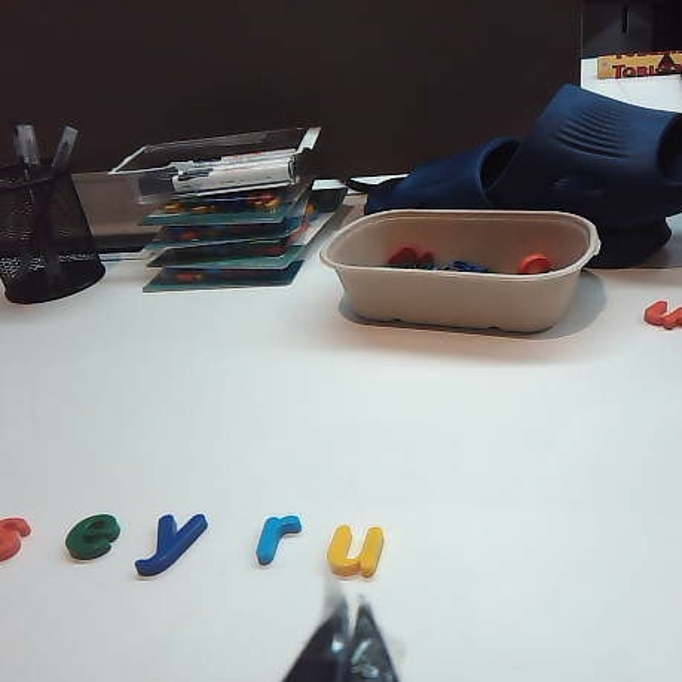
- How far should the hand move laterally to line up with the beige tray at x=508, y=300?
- right 6.3 centimeters
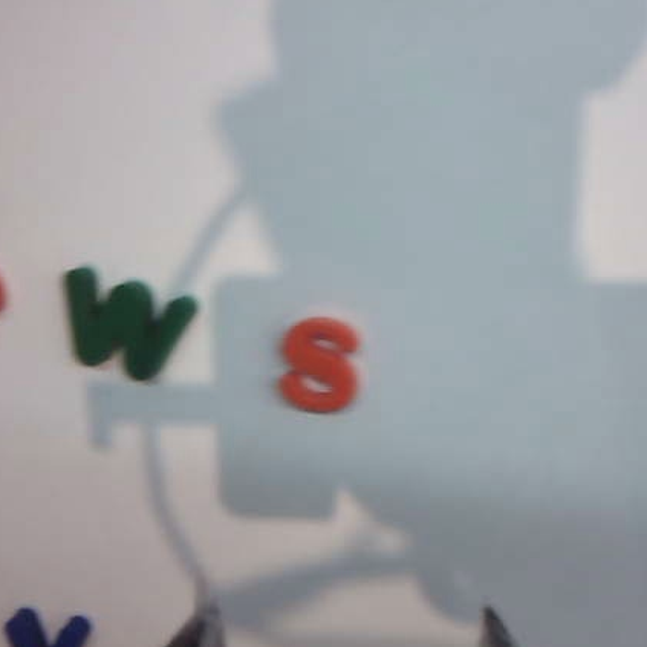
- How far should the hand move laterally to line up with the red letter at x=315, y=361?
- left 1.8 centimeters
